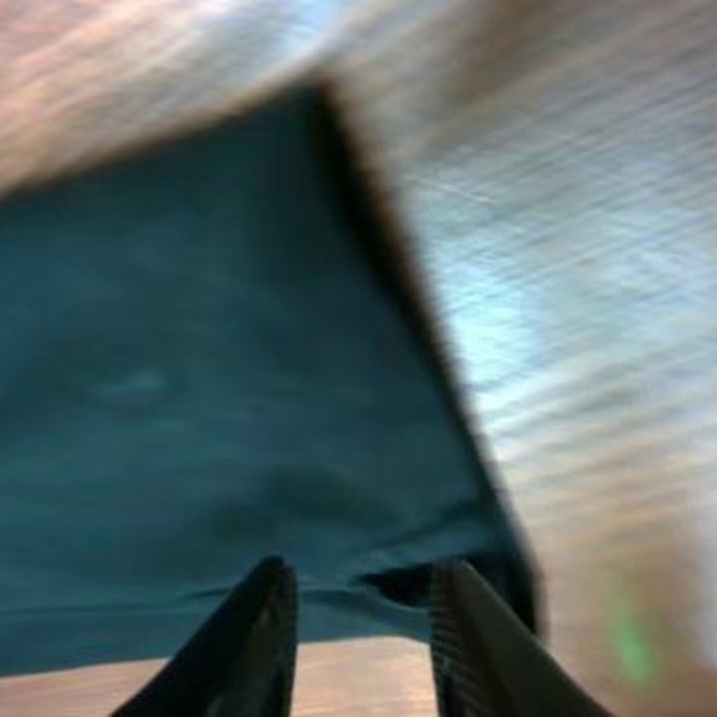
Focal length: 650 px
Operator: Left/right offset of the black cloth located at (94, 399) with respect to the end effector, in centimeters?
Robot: Left by 6.3 cm
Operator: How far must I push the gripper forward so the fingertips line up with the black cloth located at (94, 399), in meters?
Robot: Roughly 0.061 m
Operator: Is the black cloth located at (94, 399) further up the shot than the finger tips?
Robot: Yes
